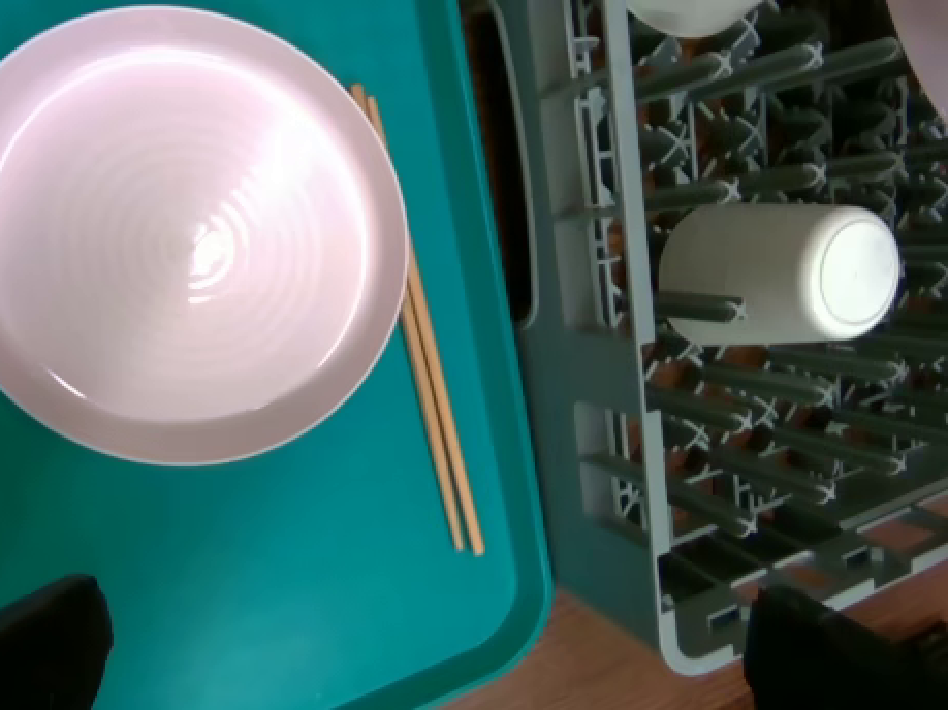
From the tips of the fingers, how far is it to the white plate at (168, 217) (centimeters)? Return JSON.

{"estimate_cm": 24.3}

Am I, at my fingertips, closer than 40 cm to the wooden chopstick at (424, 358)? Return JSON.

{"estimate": true}

